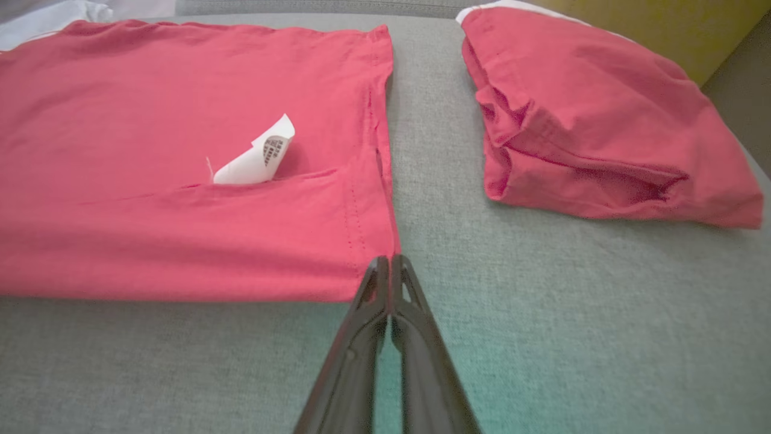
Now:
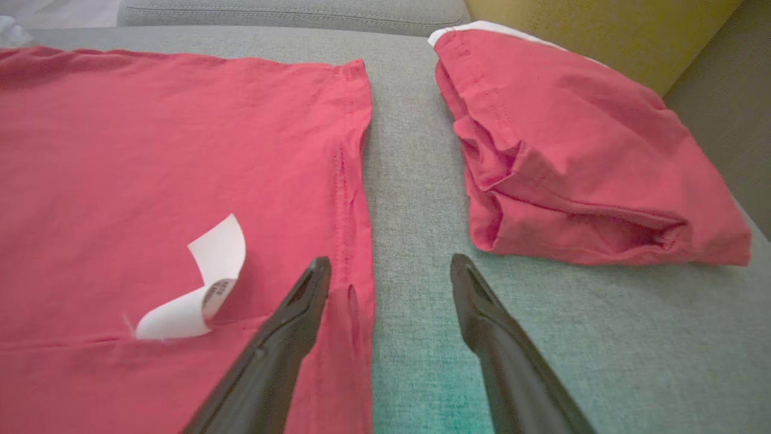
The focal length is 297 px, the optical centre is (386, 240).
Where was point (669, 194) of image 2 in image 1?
[676, 154]
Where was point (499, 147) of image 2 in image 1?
[512, 108]
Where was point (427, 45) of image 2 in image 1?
[456, 25]
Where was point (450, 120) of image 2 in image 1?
[474, 91]
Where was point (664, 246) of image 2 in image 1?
[666, 200]
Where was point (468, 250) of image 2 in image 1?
[482, 201]
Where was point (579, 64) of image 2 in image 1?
[599, 37]
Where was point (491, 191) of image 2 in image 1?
[504, 147]
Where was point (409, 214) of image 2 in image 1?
[430, 171]
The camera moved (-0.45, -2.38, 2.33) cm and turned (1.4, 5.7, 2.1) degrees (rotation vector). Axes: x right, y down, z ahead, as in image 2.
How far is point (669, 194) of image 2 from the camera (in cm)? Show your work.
Match in image 1: (676, 154)
Lens distortion: too large to triangulate
Estimated depth ≈ 13.9 cm
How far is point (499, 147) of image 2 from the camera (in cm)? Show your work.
Match in image 1: (512, 108)
Lens distortion: small
Without the rotation = (512, 108) rotated by (-1.4, -5.7, -2.1) degrees = (473, 117)
Shift in y = 117 - 147 = -30 px
Pixels from centre = 117 - 240 = -123 px
Depth = (focal length × move down - pixels from centre × move ahead) / shift = (297 × (-2.38) - (-123) × 2.33) / (-30) = (-706.86 - (-286.59)) / (-30) = -420.27 / (-30) = 14.0 cm
